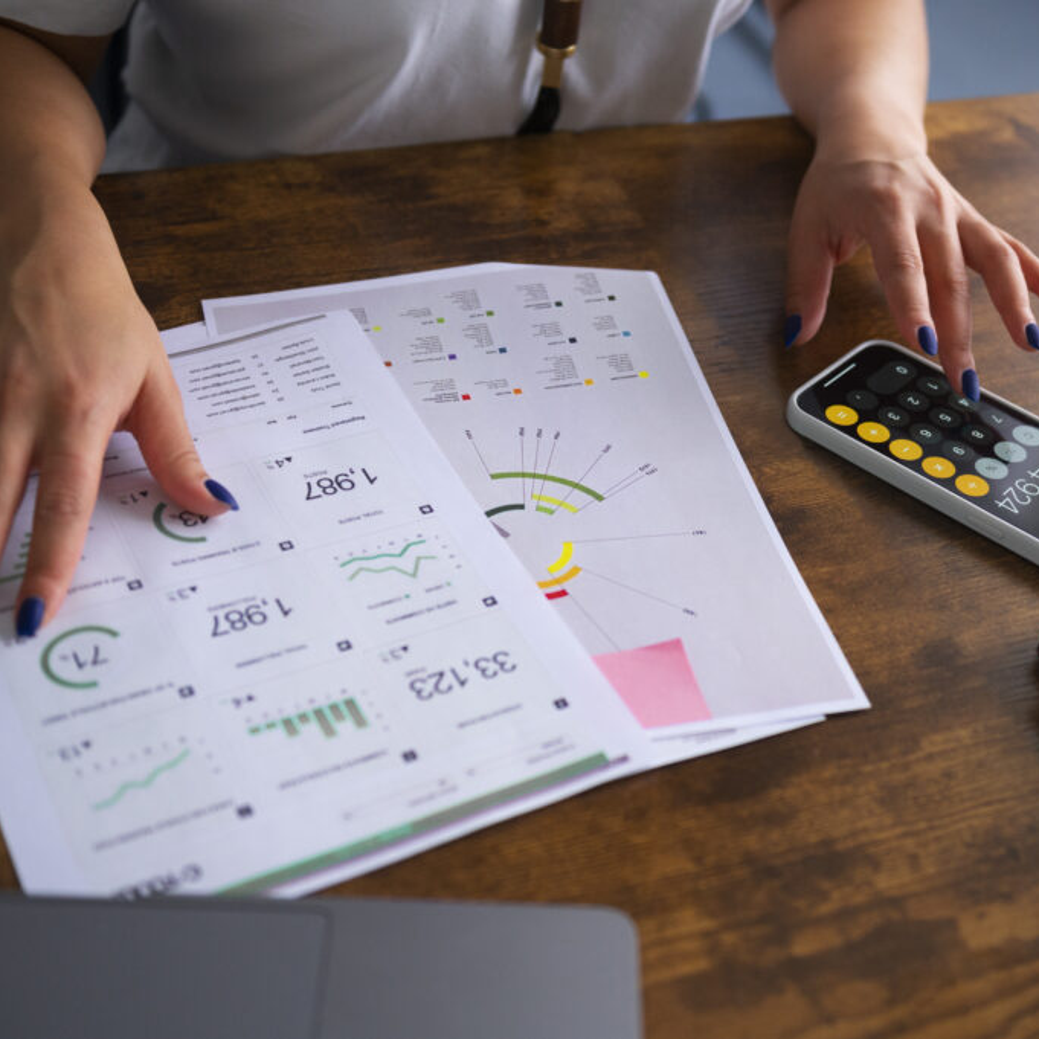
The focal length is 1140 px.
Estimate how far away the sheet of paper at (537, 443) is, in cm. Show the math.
Edge pixels: (205, 302), (865, 704)
True span ≈ 38.0 cm
Span in the image = sqrt((865 - 205)^2 + (704 - 302)^2) = 773 px
Depth = focal length * true span / span in the image = 1140 * 38.0 / 773 = 56.0 cm
